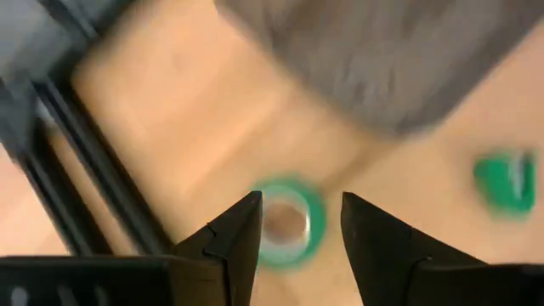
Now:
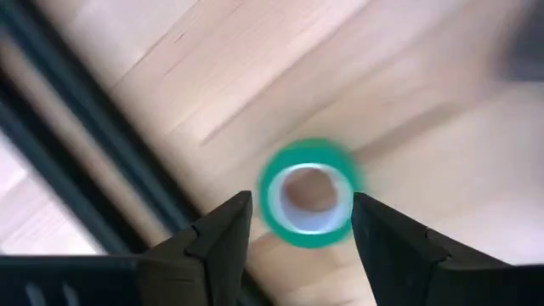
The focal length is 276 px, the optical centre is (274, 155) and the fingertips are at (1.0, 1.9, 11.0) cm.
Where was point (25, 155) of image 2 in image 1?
[50, 203]
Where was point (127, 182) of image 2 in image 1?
[121, 219]
